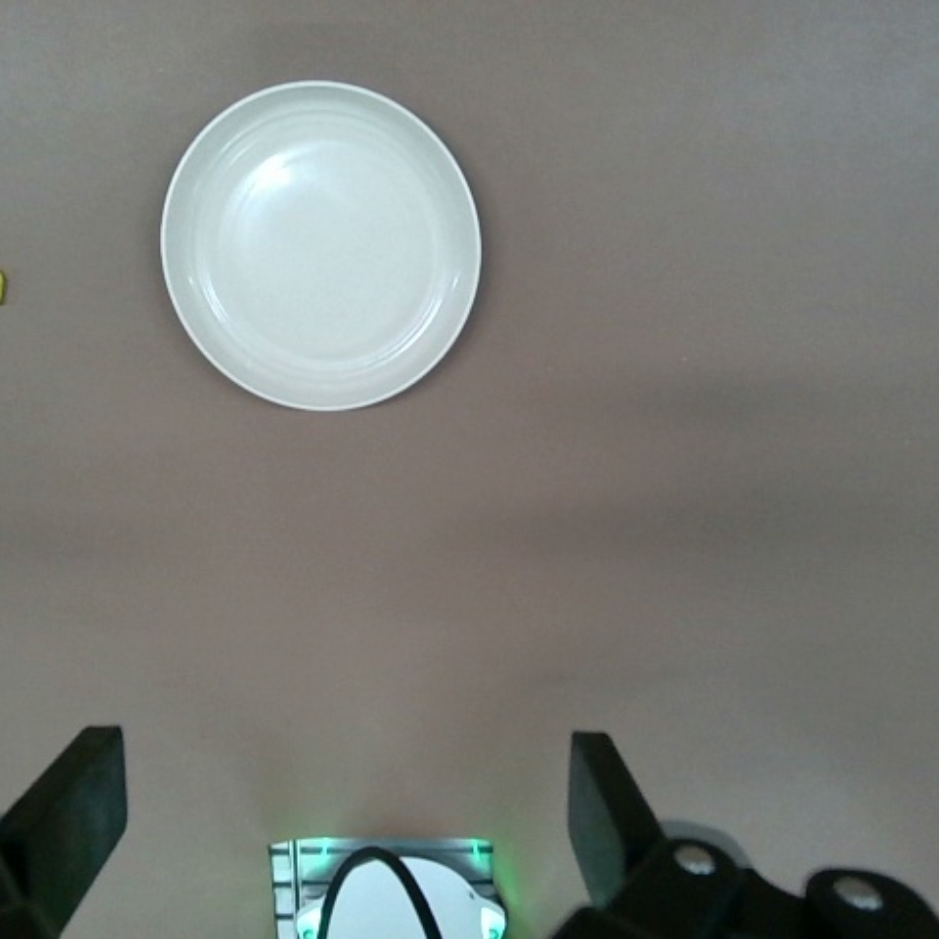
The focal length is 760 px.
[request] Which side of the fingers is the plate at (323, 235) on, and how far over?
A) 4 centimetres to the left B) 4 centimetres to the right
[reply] A)
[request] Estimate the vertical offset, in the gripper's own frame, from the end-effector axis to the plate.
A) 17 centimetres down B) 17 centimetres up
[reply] B)
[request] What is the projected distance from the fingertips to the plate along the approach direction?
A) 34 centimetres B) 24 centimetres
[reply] A)
